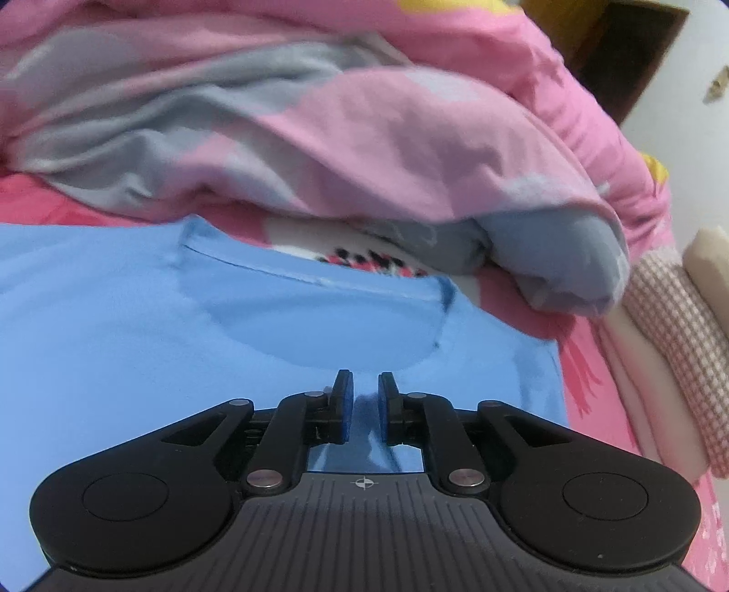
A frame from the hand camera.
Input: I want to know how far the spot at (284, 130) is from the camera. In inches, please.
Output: About 6.9 inches
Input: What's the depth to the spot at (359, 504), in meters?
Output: About 0.056 meters
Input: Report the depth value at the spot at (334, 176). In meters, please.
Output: About 0.198 meters
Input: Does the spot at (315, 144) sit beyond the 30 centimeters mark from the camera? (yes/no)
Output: No
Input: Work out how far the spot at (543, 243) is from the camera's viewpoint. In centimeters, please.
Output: About 23.6 centimeters
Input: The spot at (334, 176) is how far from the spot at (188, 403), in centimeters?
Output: About 15.0 centimeters
